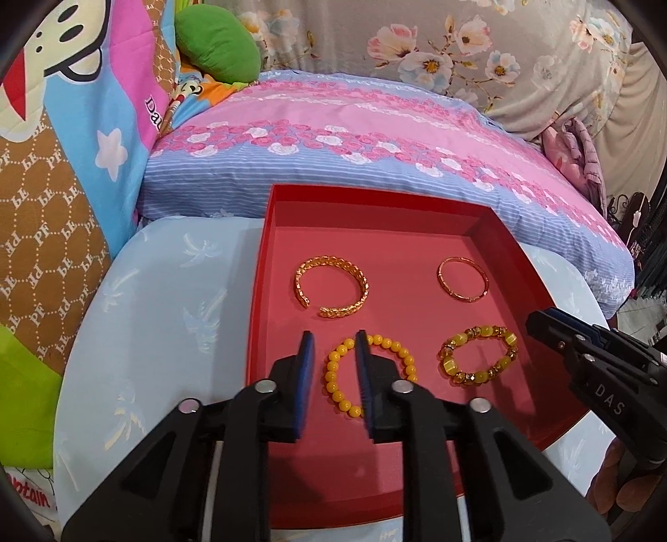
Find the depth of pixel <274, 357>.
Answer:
0.162 meters
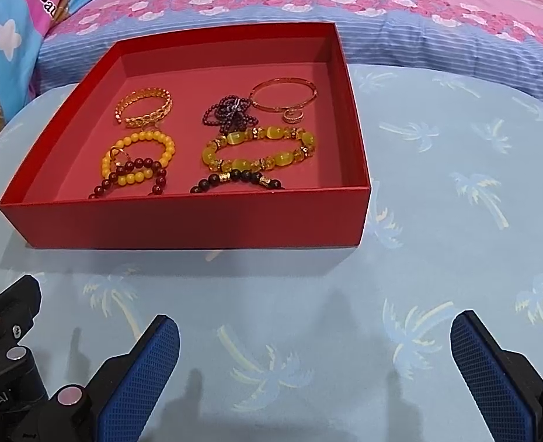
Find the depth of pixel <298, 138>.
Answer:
0.275 meters
